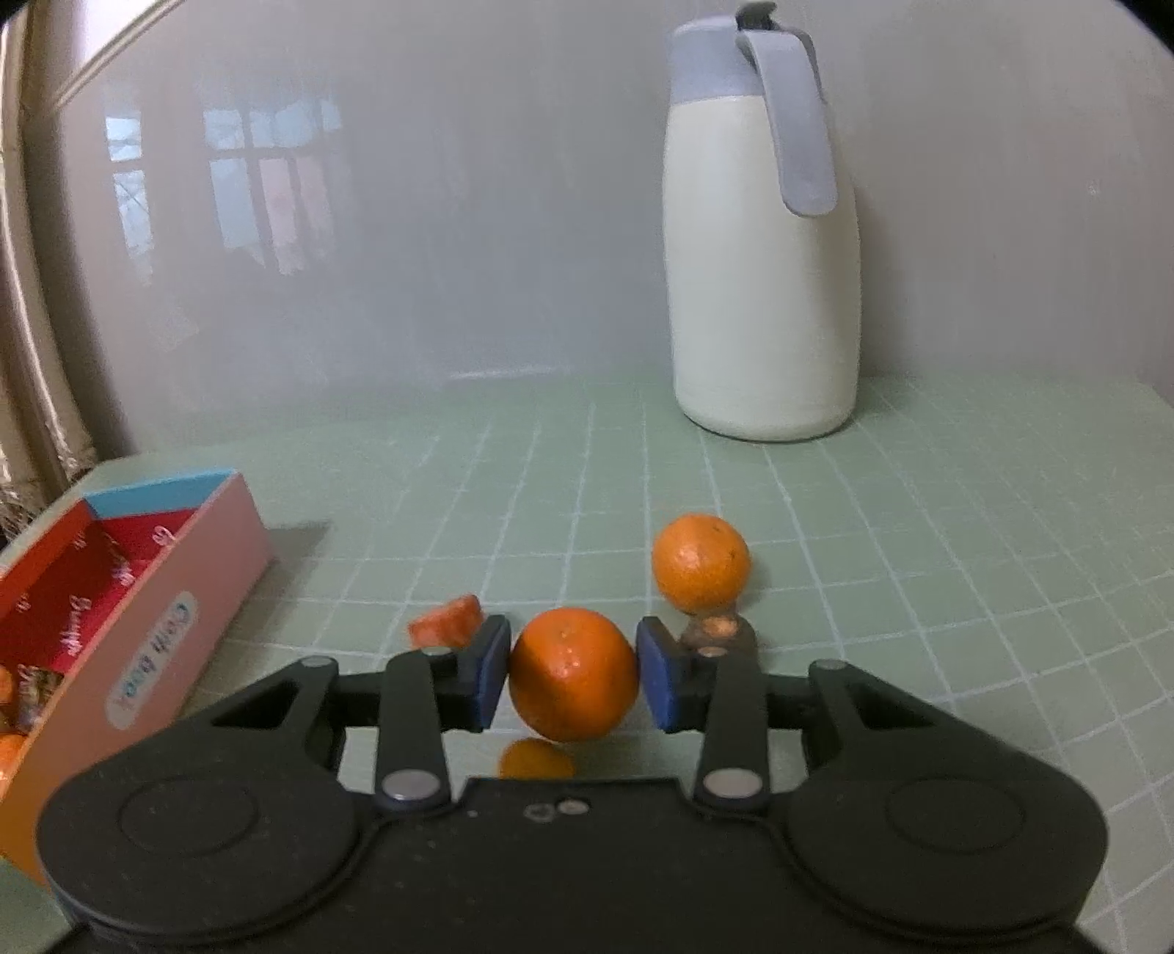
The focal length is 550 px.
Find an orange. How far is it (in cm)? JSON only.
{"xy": [574, 672], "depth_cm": 11.6}
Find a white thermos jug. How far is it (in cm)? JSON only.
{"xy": [763, 243], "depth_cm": 25.4}
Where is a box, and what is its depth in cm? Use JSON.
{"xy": [183, 587], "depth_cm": 19.7}
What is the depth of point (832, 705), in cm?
7.3
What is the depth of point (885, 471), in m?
0.27
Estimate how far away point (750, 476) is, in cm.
28.9
